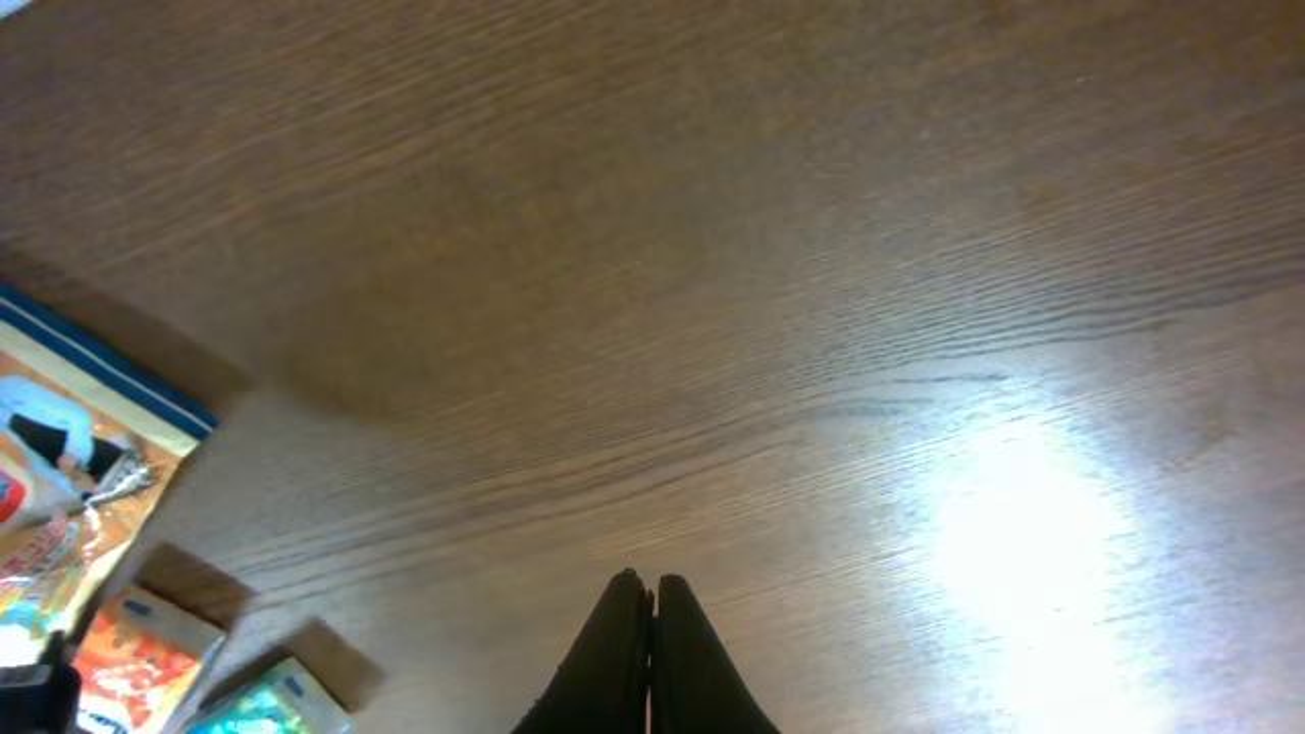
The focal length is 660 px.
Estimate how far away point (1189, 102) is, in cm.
26.0
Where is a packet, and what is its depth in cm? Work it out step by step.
Pixel: (147, 651)
Endpoints: (81, 643), (182, 696)
Apparent size = √((182 - 81)² + (696 - 643)²) = 114 px
True size ≈ 5.2 cm
Distance = focal length · true size / apparent size = 660 · 5.2 / 114 = 30.1 cm
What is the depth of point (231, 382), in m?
0.297
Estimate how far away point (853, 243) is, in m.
0.277
